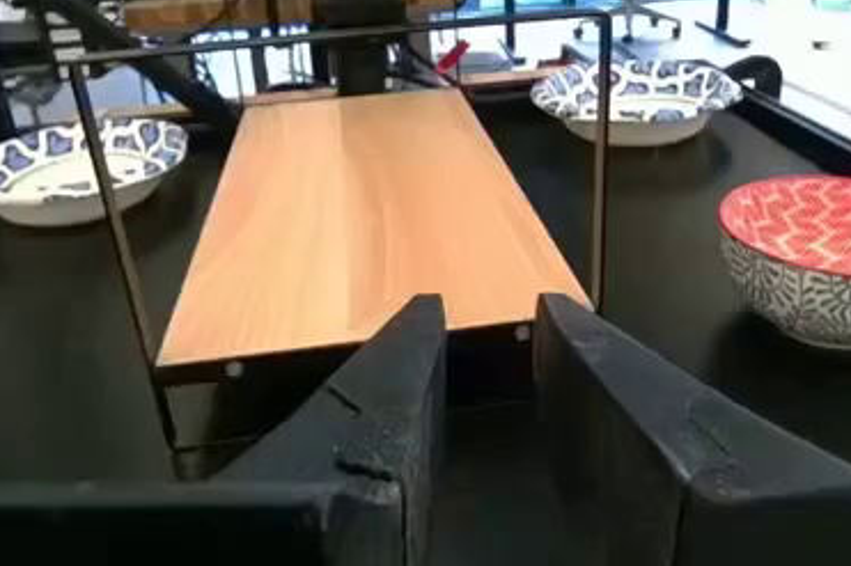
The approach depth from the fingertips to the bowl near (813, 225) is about 30.7 centimetres.
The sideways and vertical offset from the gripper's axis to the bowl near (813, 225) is 21.0 centimetres right and 10.5 centimetres down.
